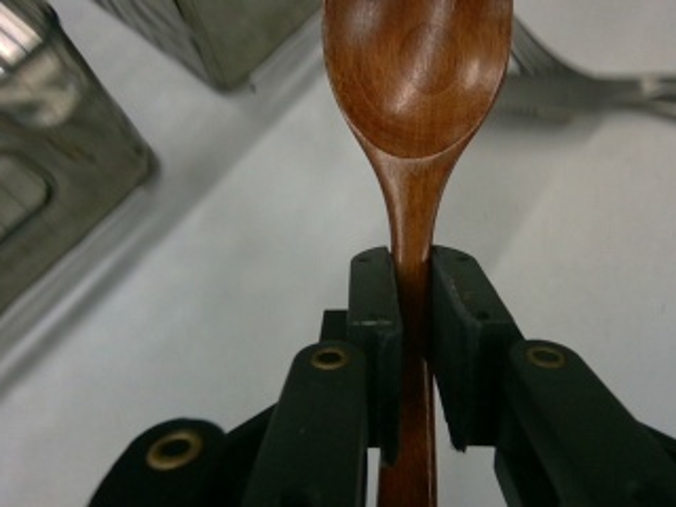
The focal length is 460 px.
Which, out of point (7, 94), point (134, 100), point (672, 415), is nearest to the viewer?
point (7, 94)

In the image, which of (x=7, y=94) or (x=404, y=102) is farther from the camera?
(x=7, y=94)

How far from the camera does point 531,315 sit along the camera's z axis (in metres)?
0.17

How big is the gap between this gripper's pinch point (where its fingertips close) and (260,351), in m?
0.08

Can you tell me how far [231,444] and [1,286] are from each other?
14.8 cm

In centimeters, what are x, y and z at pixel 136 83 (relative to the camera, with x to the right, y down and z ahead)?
(-8.9, -7.6, 21.1)

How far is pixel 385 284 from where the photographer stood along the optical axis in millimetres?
85

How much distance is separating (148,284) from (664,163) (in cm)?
22.2

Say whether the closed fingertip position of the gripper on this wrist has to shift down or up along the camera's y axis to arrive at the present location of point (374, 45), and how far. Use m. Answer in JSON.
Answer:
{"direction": "up", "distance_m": 0.046}

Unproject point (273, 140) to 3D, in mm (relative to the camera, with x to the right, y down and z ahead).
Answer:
(-27, -49, 199)

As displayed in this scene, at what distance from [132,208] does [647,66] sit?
240mm

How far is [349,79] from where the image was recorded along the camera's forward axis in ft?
0.28

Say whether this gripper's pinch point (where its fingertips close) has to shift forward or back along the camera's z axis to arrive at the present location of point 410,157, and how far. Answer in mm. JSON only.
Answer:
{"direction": "back", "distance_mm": 27}

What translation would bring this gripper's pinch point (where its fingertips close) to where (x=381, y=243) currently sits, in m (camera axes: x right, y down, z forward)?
(0.000, -0.011, 0.072)

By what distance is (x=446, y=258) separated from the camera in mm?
91

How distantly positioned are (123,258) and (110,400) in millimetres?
53

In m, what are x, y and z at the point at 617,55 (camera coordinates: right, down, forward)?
(0.133, -0.094, 0.207)

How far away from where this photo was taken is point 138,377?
0.17m

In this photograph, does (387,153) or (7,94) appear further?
(7,94)

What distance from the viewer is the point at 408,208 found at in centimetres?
8.8

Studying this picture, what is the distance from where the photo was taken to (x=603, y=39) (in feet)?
0.69

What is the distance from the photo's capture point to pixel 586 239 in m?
0.18

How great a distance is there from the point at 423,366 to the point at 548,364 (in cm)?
3.0

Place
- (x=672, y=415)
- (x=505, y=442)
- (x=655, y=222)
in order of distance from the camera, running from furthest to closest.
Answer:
(x=655, y=222) → (x=672, y=415) → (x=505, y=442)

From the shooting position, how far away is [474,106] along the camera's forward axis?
0.266 feet

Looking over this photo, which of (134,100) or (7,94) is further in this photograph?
(134,100)

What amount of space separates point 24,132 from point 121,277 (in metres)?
0.07
